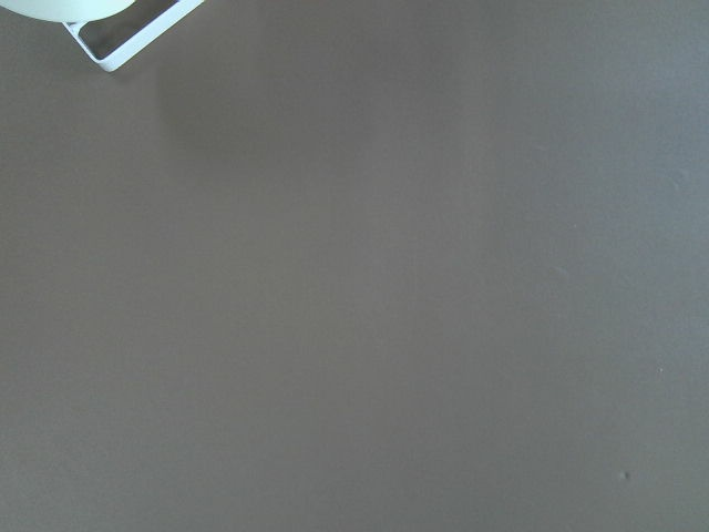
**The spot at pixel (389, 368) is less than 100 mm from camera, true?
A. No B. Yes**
A. No

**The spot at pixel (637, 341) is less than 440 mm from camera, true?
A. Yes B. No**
A. Yes

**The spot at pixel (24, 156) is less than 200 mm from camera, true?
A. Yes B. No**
B. No

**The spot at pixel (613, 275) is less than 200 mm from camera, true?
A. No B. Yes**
A. No

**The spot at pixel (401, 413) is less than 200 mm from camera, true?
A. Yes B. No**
B. No

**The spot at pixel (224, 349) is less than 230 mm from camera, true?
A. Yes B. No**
B. No

